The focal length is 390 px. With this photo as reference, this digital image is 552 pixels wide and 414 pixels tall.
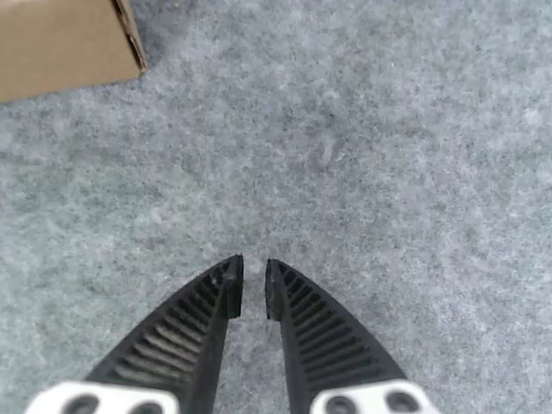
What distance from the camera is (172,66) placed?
0.20m

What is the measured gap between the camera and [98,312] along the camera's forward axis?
0.19 meters

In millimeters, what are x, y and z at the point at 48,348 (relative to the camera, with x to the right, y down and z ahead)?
(-110, 66, 184)

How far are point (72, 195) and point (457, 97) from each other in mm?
210

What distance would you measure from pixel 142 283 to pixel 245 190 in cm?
6.8

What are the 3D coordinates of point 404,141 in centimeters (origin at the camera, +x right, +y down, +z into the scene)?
(6.6, -3.7, 21.3)

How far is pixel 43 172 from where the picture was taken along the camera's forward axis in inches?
7.43

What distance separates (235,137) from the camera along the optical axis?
0.20 m

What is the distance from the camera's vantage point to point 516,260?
0.22 metres

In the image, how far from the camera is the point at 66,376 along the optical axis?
18.2 cm

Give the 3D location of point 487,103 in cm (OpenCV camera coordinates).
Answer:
(11.6, -5.9, 22.1)

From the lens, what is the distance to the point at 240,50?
20.5cm

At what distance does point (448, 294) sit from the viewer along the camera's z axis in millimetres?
209

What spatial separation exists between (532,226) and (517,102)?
7.1 centimetres

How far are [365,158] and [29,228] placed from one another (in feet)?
0.56

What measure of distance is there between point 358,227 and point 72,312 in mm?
147

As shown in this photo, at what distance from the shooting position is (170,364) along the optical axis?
87mm

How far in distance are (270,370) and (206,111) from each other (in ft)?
0.45
